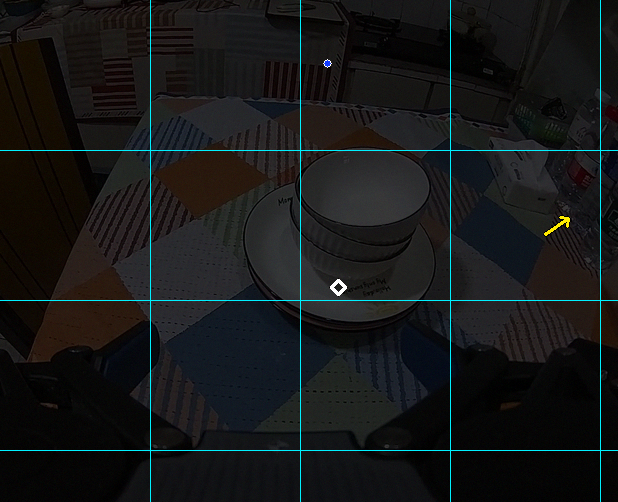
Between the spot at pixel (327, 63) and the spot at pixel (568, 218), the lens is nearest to the spot at pixel (568, 218).
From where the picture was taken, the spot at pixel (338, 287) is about 0.390 m away.
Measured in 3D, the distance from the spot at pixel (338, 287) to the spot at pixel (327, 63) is 1.202 m.
